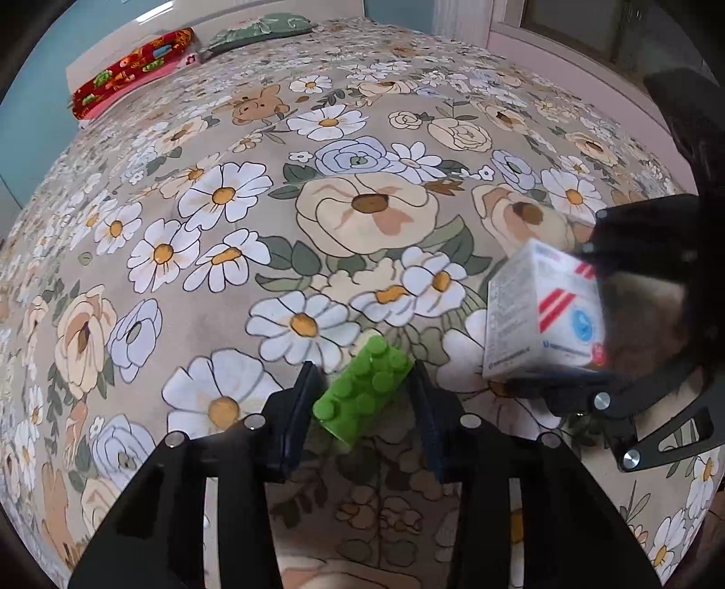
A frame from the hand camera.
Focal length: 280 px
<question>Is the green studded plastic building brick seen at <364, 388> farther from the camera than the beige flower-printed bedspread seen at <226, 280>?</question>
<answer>nope</answer>
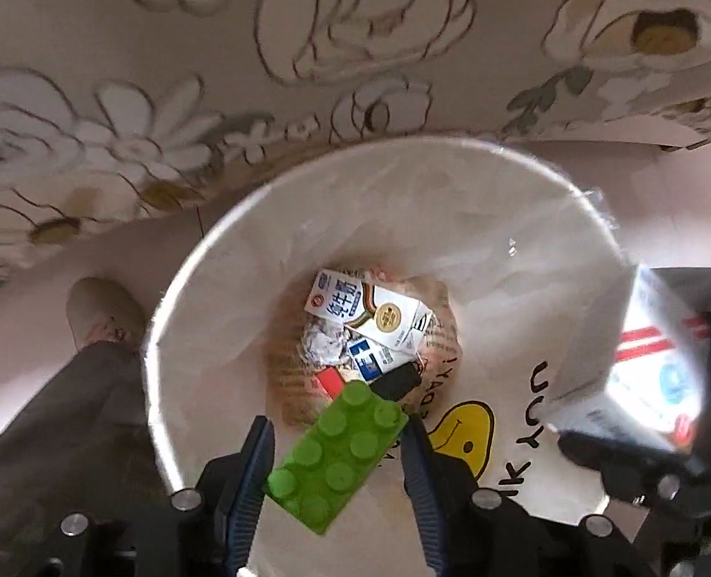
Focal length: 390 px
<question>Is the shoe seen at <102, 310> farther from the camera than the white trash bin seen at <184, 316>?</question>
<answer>yep</answer>
